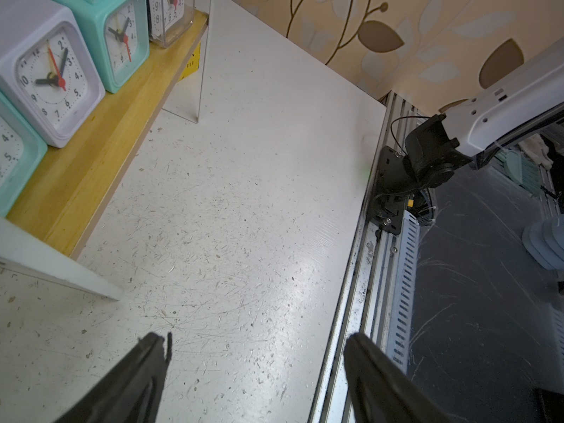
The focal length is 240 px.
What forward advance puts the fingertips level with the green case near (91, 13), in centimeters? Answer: Looks like 12.1 cm.
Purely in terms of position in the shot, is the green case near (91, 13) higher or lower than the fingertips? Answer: The green case near (91, 13) is higher in the shot.
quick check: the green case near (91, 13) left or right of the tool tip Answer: My answer: left.
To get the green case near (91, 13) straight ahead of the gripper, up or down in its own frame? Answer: You'd move up.
